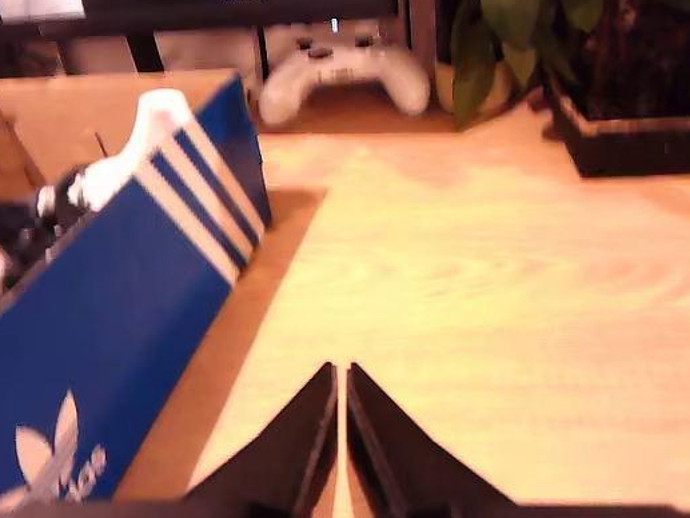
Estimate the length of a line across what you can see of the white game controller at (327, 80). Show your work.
True span ~ 15.0 cm
Endpoints: (264, 85), (425, 74)
Apparent span = sqrt((425 - 264)**2 + (85 - 74)**2) = 161 px
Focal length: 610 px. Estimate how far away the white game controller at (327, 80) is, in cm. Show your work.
Distance from the camera = focal length * true span / apparent span = 610 * 15.0 / 161 = 56.8 cm
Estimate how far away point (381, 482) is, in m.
0.085
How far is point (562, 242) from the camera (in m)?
0.375
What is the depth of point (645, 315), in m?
0.317
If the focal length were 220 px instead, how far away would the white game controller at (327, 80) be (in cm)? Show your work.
Distance from the camera = focal length * true span / apparent span = 220 * 15.0 / 161 = 20.5 cm
